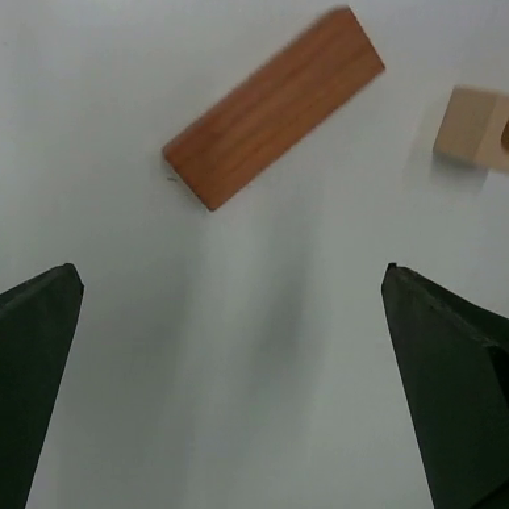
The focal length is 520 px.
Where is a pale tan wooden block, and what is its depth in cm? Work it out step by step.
Location: (492, 129)
Edges: (481, 167), (505, 93)
Size in pixels = √((505 − 481)² + (167 − 93)²) = 78 px
Real size ≈ 3.0 cm
Distance from the camera = focal length × real size ÷ size in pixels = 520 × 3.0 ÷ 78 = 20.0 cm
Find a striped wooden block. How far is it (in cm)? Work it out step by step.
Location: (332, 61)
Edges: (186, 181), (364, 34)
Size in pixels = √((364 − 186)² + (181 − 34)²) = 231 px
Real size ≈ 8.8 cm
Distance from the camera = focal length × real size ÷ size in pixels = 520 × 8.8 ÷ 231 = 19.8 cm
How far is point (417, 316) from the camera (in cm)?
12.3
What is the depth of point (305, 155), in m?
0.217
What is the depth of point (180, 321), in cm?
22.8
